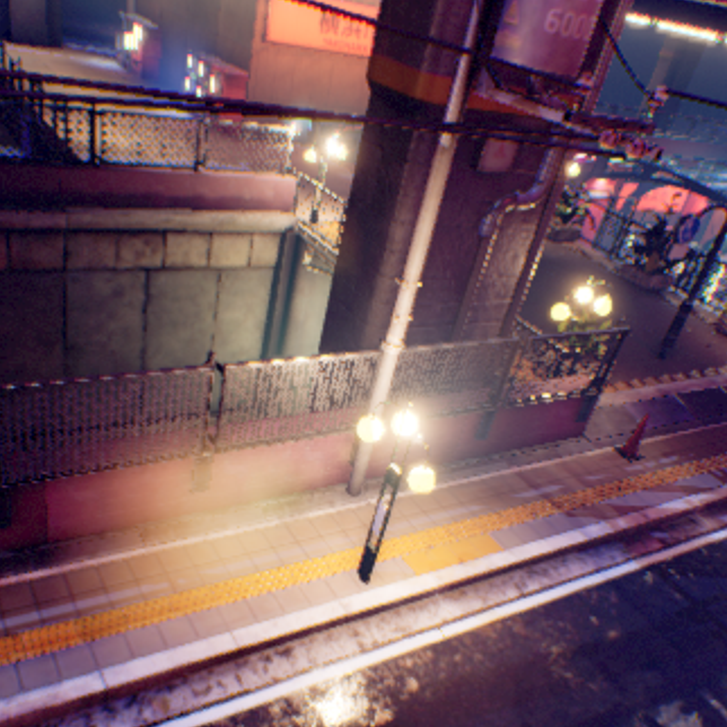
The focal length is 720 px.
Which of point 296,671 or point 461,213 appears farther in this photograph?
point 461,213

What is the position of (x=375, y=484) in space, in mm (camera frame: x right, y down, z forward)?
(165, 1803, 10289)

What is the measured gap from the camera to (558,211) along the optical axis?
23.2 m

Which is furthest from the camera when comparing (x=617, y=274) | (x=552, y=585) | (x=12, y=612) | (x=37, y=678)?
(x=617, y=274)

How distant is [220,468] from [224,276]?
11.8m

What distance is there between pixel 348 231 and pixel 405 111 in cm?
200

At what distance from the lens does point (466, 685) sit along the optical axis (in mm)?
7683

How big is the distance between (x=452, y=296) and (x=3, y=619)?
7.82 m

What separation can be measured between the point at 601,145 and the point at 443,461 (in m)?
6.02

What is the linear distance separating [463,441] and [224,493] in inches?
157

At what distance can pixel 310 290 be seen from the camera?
20592 mm

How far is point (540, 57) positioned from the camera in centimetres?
660

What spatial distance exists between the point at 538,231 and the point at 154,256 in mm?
10517

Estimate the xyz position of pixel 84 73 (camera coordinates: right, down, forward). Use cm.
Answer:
(-1174, -1182, 3168)

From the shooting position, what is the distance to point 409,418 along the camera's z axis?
794cm

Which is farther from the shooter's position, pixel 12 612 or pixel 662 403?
pixel 662 403

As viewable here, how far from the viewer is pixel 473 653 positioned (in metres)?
8.13

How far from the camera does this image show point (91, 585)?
7.50 meters

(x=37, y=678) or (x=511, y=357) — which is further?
(x=511, y=357)

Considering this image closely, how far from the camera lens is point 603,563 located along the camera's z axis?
10.2m

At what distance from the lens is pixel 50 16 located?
34341 mm

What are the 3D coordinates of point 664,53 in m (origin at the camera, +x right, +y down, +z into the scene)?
(21.94, -22.11, 57.79)

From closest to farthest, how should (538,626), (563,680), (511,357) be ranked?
(563,680)
(538,626)
(511,357)
